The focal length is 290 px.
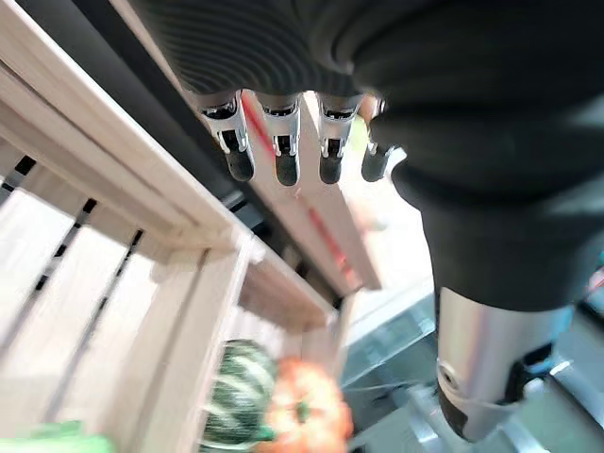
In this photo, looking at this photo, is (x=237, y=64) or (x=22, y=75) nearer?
(x=237, y=64)

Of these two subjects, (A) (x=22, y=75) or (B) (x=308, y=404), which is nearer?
(A) (x=22, y=75)

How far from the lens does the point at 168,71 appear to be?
27.9 centimetres

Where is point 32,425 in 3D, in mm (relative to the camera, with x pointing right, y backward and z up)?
(-298, -320, -196)

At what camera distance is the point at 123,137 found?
0.964ft

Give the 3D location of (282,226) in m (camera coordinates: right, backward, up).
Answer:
(-0.043, -0.509, 0.030)

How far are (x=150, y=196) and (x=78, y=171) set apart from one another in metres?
0.077

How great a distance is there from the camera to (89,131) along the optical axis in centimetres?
30.1

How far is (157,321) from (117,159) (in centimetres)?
21.0

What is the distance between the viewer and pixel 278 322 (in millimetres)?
759

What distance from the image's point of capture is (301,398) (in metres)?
0.570

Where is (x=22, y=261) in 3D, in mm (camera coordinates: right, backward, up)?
(-296, -309, -18)

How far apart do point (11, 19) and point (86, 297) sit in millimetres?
287

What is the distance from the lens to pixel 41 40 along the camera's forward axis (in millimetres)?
213

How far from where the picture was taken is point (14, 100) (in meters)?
0.274

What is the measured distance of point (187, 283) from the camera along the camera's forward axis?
1.358 ft

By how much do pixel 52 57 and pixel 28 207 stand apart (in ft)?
0.547

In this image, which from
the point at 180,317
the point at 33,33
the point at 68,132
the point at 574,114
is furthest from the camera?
the point at 180,317

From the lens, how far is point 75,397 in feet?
1.186

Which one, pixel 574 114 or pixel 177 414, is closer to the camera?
pixel 574 114

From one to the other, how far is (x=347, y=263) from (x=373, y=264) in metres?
0.056

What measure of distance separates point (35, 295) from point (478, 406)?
41.6 centimetres

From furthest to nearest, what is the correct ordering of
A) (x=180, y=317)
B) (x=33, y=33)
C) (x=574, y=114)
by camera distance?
(x=180, y=317)
(x=33, y=33)
(x=574, y=114)
